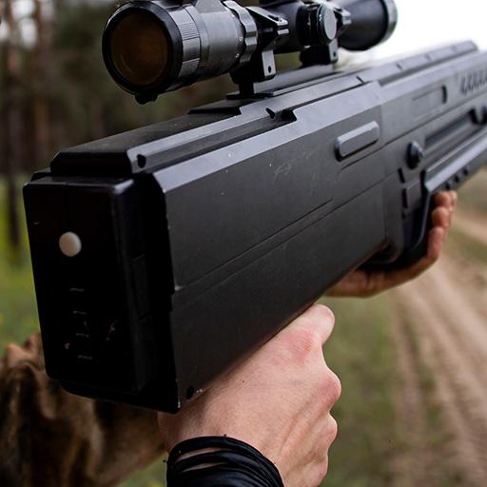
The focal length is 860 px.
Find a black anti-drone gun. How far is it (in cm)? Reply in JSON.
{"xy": [244, 185], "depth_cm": 53.8}
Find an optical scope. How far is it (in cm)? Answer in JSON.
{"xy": [239, 32], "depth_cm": 61.1}
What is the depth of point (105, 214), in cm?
46.6
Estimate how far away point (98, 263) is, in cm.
47.5
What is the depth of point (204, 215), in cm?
50.3
